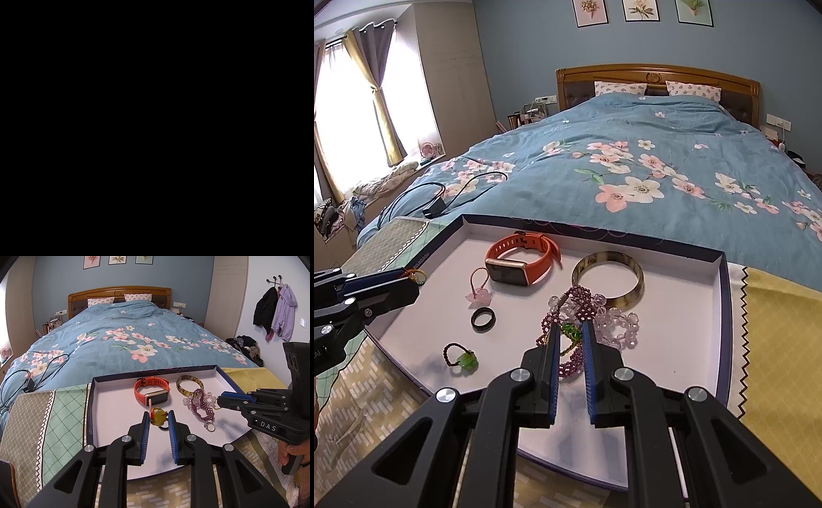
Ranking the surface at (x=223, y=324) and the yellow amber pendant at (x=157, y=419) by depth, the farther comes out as the surface at (x=223, y=324).
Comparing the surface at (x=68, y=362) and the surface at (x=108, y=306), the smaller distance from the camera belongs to the surface at (x=68, y=362).
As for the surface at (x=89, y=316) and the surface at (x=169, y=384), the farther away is the surface at (x=89, y=316).
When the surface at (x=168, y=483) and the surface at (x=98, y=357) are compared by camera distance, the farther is the surface at (x=98, y=357).
